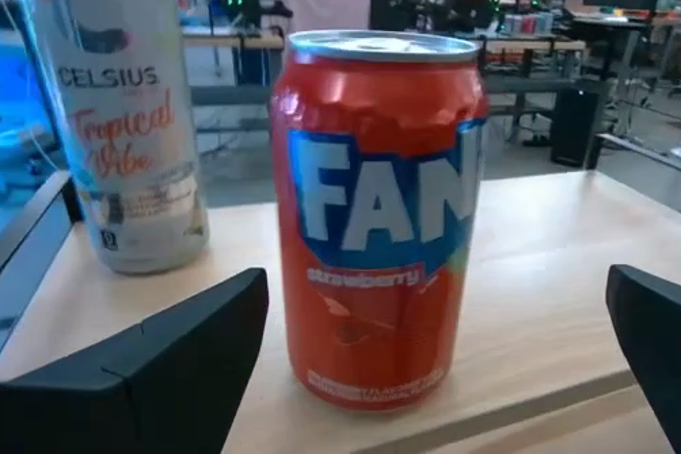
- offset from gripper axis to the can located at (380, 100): left: 1.4cm / up: 4.4cm
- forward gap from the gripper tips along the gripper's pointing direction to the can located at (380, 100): 1.5cm
